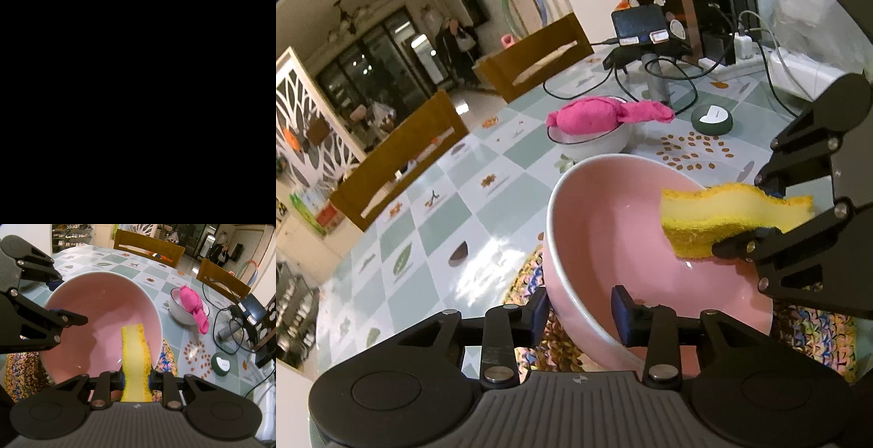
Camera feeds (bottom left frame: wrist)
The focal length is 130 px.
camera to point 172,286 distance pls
Somewhere near 45 cm.
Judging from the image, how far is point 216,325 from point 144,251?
roughly 65 cm
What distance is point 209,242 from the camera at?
Roughly 330 cm from the viewpoint.
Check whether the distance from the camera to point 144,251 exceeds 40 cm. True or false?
true
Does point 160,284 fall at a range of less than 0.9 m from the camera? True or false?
true
